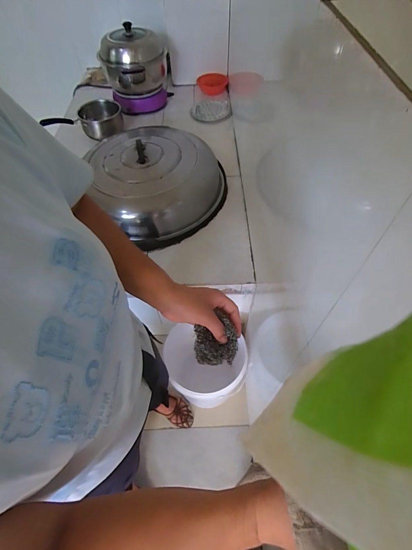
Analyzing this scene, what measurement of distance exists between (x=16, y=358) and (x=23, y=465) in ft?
0.24

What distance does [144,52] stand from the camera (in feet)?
3.93

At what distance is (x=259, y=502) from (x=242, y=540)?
0.04 metres

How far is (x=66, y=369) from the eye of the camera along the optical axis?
0.799 ft

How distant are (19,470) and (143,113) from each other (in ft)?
5.02

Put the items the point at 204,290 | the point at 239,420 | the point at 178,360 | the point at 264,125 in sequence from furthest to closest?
the point at 264,125 > the point at 239,420 > the point at 178,360 > the point at 204,290

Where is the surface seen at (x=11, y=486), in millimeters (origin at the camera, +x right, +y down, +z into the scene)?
(-130, 141, 196)

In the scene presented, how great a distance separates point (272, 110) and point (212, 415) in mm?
1383

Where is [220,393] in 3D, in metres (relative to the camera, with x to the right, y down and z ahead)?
(0.047, 0.387, 0.959)

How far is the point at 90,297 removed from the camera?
272 mm

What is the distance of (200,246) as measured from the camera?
985mm

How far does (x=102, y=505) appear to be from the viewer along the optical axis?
292mm

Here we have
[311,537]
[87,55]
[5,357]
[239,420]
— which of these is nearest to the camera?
[5,357]

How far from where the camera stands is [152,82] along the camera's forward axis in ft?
4.22

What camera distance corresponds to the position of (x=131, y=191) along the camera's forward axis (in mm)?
927

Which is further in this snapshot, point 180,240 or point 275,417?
point 275,417

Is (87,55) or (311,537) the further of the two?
(87,55)

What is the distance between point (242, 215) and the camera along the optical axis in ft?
3.42

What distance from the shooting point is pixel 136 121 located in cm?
139.9

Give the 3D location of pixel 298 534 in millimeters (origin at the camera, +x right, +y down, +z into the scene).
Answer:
(75, 209, 237)

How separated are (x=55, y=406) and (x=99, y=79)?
5.842 ft

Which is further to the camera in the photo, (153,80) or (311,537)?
(153,80)

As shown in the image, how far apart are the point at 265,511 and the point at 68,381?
207 millimetres
